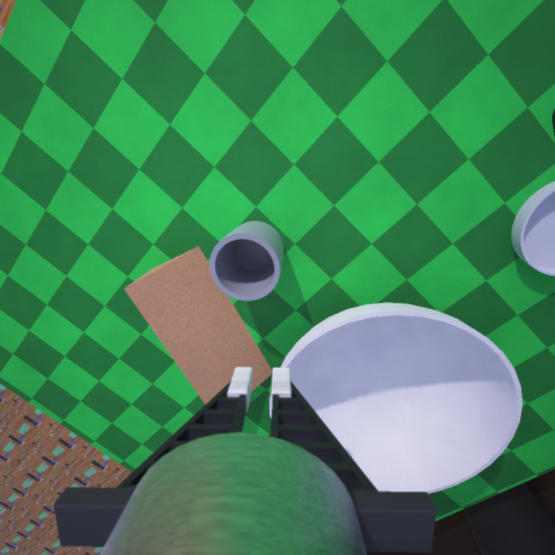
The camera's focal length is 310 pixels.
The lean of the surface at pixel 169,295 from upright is 50 deg.
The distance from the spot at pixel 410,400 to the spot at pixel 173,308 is 8.6 in.
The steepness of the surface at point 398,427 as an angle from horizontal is 47 deg.
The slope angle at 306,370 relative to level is 44 deg.
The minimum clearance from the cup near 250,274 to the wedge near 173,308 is 0.8 in.
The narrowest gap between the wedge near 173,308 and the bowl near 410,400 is 1.3 in.
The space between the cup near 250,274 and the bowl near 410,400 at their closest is 1.5 in.
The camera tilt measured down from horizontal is 67 deg.
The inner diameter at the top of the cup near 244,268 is 1.6 in.
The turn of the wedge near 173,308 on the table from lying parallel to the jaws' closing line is 64 deg.
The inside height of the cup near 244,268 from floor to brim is 1.7 in.
